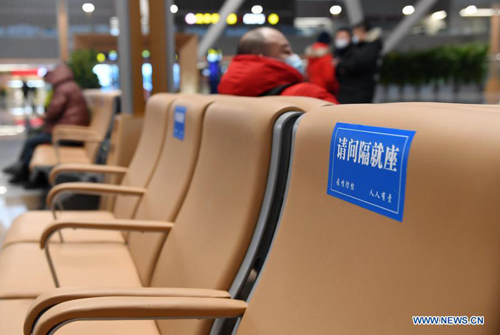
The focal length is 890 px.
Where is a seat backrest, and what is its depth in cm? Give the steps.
Pixel: (169, 177)
Edge pixels: (142, 282), (197, 95)
Size in pixels = sqrt((197 - 142)**2 + (282 - 95)**2) = 195 px
Actual size ~ 69.3 cm
Depth = focal length * actual size / size in pixels = 890 * 69.3 / 195 = 316.3 cm
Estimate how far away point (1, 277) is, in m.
3.12
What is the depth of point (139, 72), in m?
4.63
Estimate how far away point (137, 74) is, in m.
4.63
